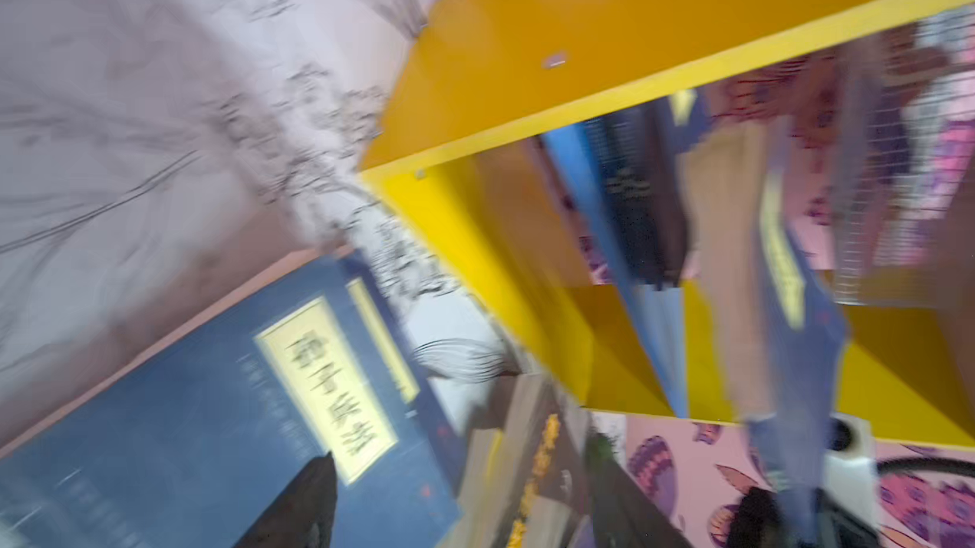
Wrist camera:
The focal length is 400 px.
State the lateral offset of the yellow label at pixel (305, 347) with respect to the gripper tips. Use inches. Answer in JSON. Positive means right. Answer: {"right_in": -2.8}
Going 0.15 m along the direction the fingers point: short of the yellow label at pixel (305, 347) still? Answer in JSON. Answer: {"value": false}
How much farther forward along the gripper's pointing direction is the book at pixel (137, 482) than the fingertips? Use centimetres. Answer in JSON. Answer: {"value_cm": 3.3}
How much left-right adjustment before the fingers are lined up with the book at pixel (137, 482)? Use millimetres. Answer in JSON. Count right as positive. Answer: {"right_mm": -116}
